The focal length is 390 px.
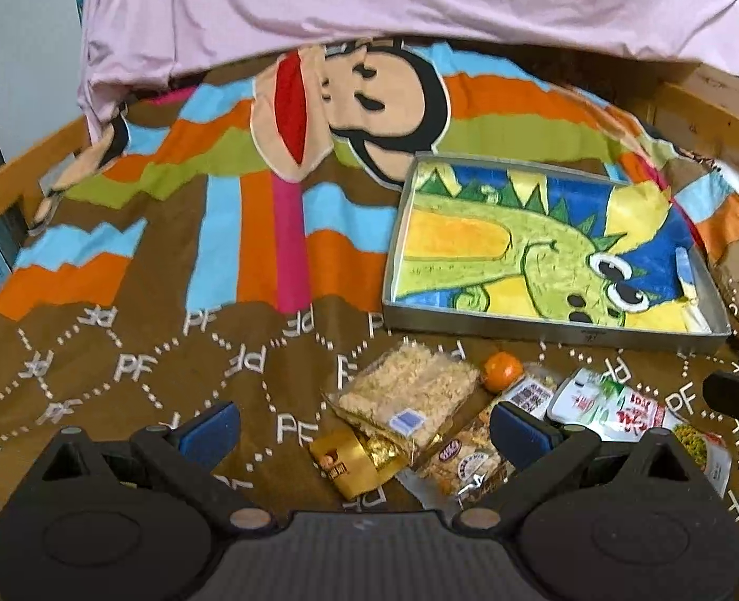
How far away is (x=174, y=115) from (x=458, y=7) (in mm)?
511

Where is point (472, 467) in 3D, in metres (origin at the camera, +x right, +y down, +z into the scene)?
(0.062, 0.099, 0.214)

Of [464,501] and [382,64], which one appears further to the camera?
[382,64]

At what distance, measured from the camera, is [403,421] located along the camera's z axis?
237mm

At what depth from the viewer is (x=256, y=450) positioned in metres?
0.23

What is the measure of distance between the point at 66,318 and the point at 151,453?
29.3 centimetres

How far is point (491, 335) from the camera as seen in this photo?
32.3cm

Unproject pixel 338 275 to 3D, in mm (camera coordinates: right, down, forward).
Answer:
(-28, -22, 346)

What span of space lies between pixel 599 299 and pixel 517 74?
41.3cm

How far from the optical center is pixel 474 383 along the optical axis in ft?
0.92

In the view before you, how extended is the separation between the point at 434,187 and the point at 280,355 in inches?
11.58

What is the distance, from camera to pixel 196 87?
0.59 m

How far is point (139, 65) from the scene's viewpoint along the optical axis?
20.48 inches

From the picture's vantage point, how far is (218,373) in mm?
274

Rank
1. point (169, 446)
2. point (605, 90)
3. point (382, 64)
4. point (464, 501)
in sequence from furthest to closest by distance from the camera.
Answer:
1. point (605, 90)
2. point (382, 64)
3. point (464, 501)
4. point (169, 446)

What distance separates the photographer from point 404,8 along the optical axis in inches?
20.47

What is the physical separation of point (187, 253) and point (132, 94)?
0.48m

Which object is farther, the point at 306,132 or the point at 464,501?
the point at 306,132

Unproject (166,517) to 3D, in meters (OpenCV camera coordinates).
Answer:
(-0.035, 0.037, 0.053)

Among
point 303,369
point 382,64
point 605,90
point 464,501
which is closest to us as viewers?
point 464,501

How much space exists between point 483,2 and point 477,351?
573 millimetres

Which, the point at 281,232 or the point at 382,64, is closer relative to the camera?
the point at 281,232

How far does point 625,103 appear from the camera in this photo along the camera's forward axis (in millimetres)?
633
